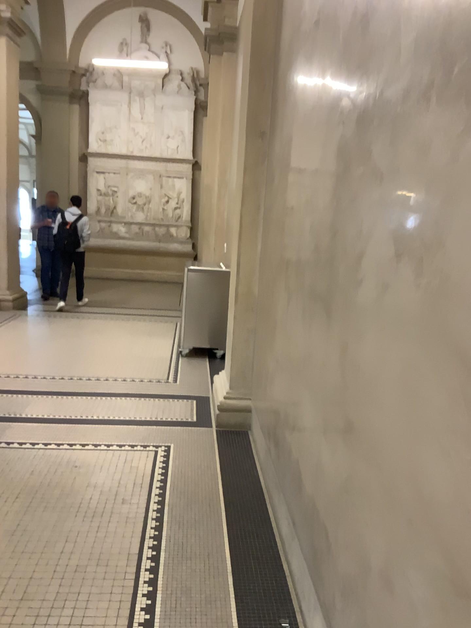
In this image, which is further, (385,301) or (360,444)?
(360,444)

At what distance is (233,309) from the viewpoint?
13.4ft

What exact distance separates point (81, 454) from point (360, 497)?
2369mm

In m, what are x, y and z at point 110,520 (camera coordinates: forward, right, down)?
(2.66, -0.64, 1.05)

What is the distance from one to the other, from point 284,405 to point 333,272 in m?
0.96

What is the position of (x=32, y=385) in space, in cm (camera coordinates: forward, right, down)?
(457, -178, 63)

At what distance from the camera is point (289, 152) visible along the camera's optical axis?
284 cm

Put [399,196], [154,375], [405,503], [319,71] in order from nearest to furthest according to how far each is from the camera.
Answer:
1. [405,503]
2. [399,196]
3. [319,71]
4. [154,375]

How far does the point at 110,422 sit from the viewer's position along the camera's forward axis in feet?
12.9

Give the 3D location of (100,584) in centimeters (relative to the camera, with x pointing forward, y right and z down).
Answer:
(221, -57, 114)

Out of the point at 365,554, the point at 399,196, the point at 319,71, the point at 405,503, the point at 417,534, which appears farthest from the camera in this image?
the point at 319,71

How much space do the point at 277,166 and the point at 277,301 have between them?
0.83 metres

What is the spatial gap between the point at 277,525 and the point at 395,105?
2.05 metres

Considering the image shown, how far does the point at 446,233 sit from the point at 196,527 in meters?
2.11

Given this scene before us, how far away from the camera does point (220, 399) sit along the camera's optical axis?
4.15 meters

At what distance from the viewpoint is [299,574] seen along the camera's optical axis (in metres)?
2.18

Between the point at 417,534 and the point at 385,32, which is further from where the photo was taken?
the point at 385,32

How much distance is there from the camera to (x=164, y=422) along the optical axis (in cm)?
400

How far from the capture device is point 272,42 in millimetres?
3441

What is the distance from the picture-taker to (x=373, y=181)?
4.97ft

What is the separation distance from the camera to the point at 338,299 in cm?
184

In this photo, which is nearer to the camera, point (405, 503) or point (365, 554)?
point (405, 503)

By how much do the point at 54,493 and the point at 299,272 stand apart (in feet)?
5.92
